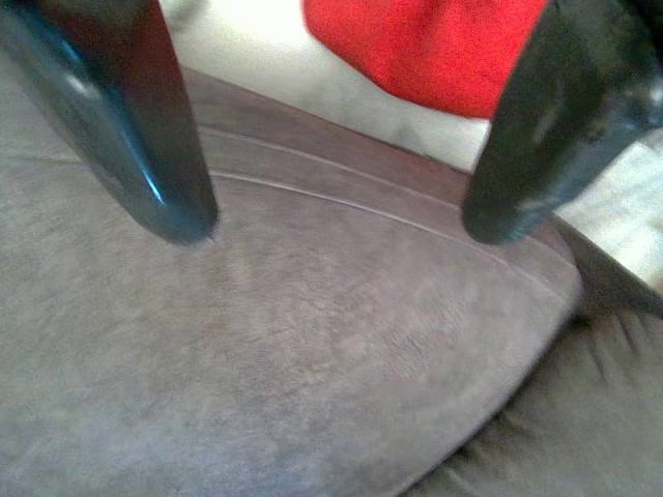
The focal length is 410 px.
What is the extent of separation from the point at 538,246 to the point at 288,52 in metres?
0.43

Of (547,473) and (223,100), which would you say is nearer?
(223,100)

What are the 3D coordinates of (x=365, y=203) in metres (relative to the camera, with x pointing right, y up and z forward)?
(0.023, 0.032, 0.305)

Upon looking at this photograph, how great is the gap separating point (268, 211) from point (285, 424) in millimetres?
163

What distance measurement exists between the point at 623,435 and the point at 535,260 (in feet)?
0.49

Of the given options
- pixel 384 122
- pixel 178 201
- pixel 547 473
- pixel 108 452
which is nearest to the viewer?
pixel 178 201

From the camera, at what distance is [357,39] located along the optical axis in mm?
475

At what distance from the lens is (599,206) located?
891 mm

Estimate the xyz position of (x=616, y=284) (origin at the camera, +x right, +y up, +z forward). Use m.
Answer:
(0.324, -0.043, 0.468)

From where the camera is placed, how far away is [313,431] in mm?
323

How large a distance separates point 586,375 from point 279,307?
0.866ft

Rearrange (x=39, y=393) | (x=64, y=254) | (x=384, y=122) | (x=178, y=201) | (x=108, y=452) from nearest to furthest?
(x=178, y=201) < (x=64, y=254) < (x=39, y=393) < (x=108, y=452) < (x=384, y=122)

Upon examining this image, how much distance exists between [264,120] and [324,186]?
0.08 metres

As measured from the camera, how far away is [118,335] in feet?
0.81

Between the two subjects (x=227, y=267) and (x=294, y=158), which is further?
(x=294, y=158)

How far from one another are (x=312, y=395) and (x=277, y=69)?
18.86 inches

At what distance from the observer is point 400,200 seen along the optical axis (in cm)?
32.5

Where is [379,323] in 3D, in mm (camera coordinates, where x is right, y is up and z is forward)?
(33, -56, 298)

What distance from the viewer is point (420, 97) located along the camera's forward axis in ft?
1.67

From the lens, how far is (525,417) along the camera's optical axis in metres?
0.38

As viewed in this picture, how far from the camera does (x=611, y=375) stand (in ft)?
1.07

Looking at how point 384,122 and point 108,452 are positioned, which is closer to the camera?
point 108,452

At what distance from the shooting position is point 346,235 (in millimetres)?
286
